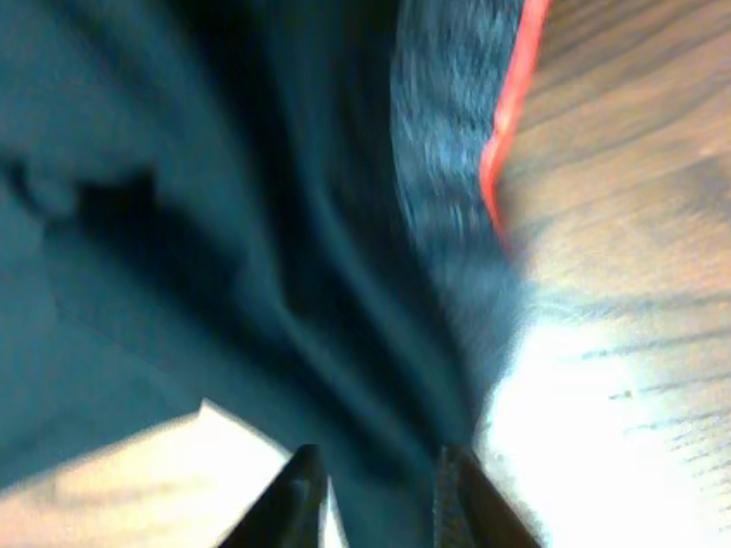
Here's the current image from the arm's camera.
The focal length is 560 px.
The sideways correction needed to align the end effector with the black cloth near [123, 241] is 0.099m to the left.
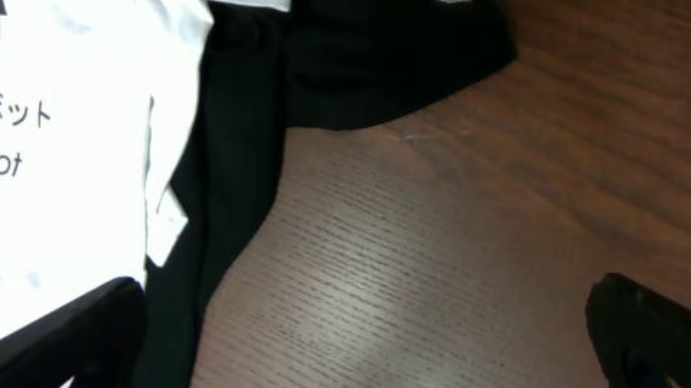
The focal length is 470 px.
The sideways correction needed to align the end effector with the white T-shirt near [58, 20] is 0.145m to the left.
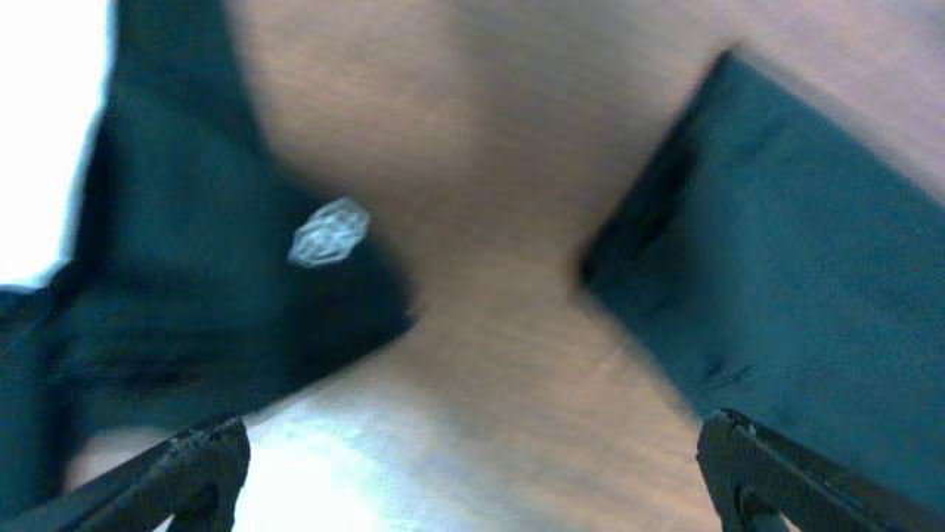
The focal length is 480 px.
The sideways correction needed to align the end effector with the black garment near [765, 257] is 0.117m to the right.
